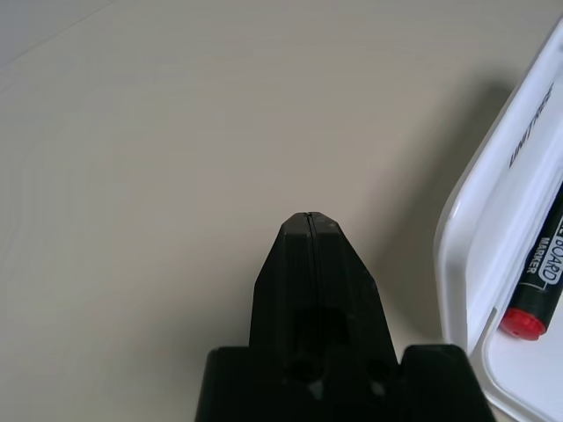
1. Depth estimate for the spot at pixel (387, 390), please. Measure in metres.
It's about 0.056 metres away.
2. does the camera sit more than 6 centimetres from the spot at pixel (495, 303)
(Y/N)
Y.
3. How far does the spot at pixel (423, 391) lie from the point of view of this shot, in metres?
Somewhere near 0.056 metres.
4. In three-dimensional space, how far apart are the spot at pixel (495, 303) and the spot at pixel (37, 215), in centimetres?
I get 24.2 centimetres.
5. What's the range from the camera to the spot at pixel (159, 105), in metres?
Somewhere near 0.242 metres.
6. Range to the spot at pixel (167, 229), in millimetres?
The spot at pixel (167, 229) sits about 191 millimetres away.
